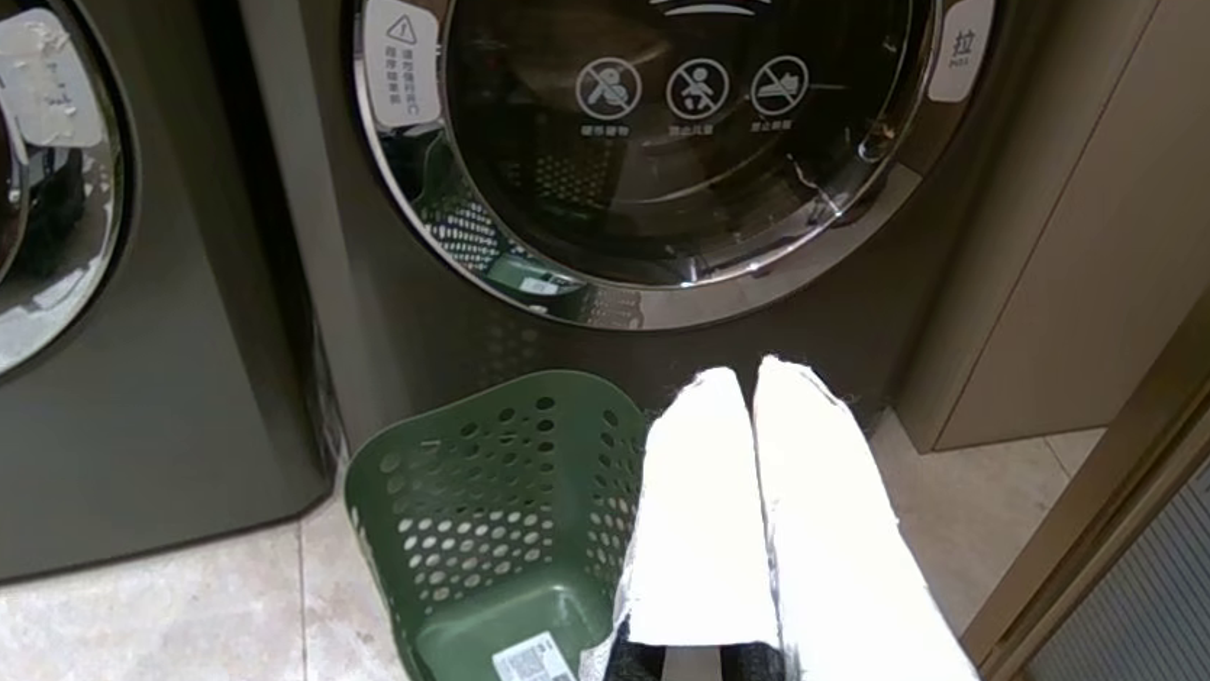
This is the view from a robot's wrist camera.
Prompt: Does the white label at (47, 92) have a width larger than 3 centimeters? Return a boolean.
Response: true

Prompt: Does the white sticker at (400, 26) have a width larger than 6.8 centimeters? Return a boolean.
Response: false

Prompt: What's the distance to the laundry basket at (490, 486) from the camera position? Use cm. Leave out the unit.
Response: 93.9

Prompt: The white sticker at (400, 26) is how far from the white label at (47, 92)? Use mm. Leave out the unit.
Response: 252

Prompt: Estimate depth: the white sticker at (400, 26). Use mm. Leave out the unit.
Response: 656

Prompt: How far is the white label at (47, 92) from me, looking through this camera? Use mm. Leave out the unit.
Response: 653

